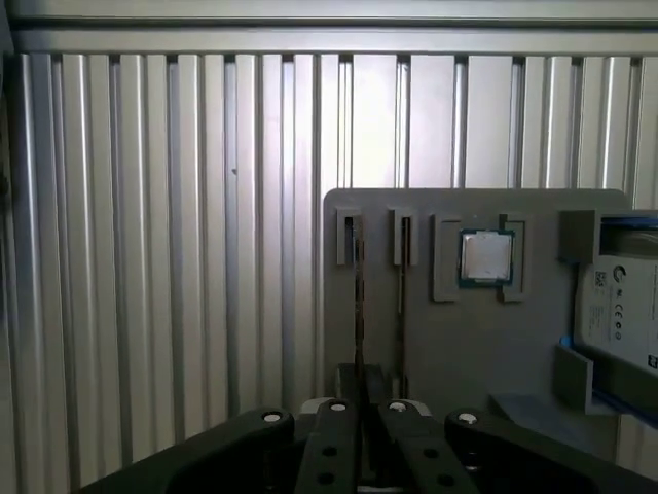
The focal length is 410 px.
depth from camera for the point at (485, 140)
Give it in centimetres. Round it.
28cm.
Give me the range from the camera to the point at (315, 376). Give it in centimetres. Round it.
29cm.
Guess how far the point at (422, 280) is from the lens. Give it in centimetres. Round it.
28cm.
